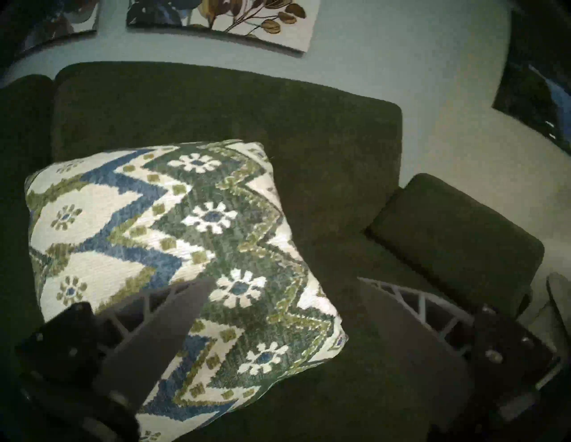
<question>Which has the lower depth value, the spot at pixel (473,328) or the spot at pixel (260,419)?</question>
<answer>spot at pixel (473,328)</answer>
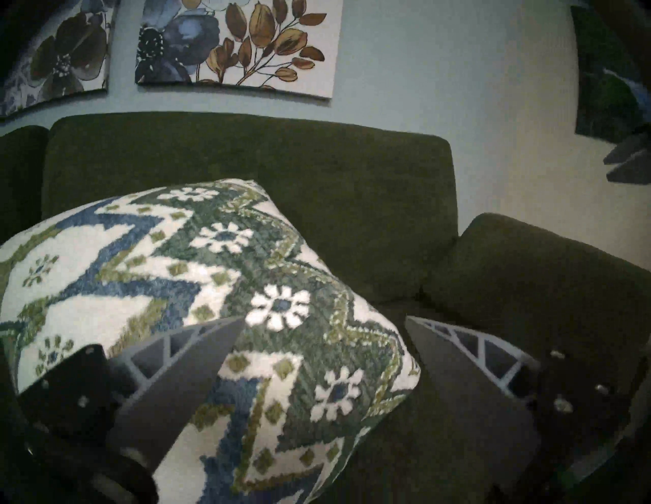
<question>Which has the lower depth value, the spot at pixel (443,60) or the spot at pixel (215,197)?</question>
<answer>spot at pixel (215,197)</answer>
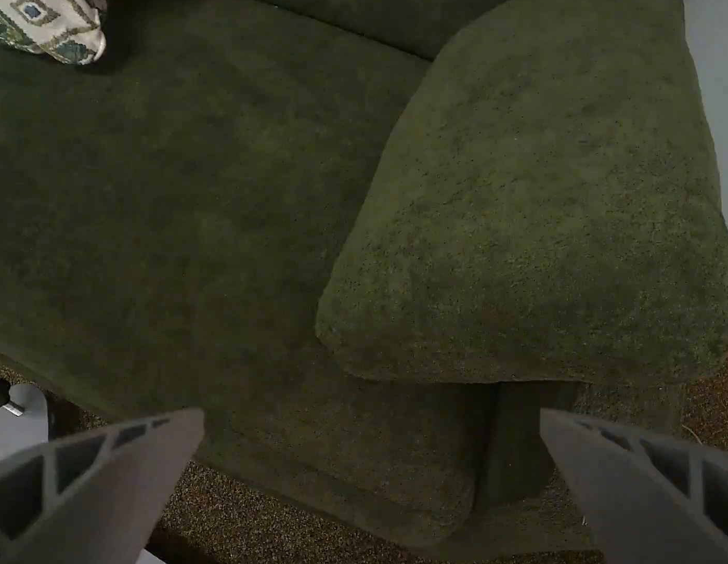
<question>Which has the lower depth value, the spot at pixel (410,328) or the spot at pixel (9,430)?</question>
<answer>spot at pixel (410,328)</answer>
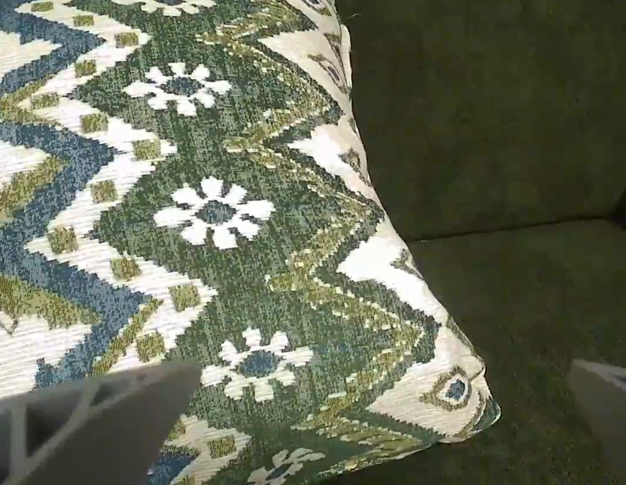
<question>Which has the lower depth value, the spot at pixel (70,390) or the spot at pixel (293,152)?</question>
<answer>spot at pixel (70,390)</answer>
